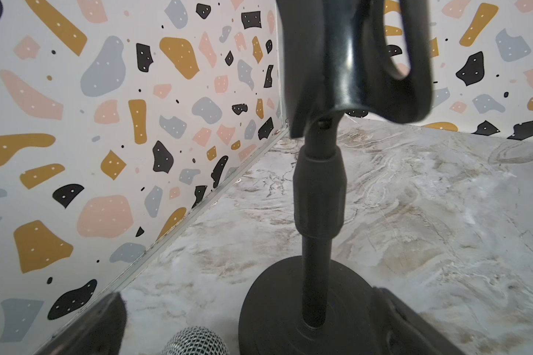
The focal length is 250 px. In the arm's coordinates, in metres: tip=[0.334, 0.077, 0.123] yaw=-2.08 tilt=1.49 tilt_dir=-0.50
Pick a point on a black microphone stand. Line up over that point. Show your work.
Black microphone stand: at (319, 182)
Spot straight below the gripper: below the picture
Offset right in the picture ≈ 0.033 m
Offset up in the picture ≈ 0.032 m
Picture right, in the arm's axes = (cos(yaw), sin(yaw)) = (cos(-2.08), sin(-2.08)) = (-0.487, -0.873)
Picture up, in the arm's axes = (-sin(yaw), cos(yaw)) = (0.873, -0.487)
Move = offset right * picture right + offset up * picture up = 0.033 * (-0.487, -0.873) + 0.032 * (0.873, -0.487) = (0.012, -0.044) m
New position = tip + move = (0.334, 0.077) + (0.012, -0.044) = (0.346, 0.033) m
Length of the move = sqrt(0.012^2 + (-0.044)^2) = 0.046 m
Lined up already (within 0.02 m)? 0.046 >= 0.02, so no
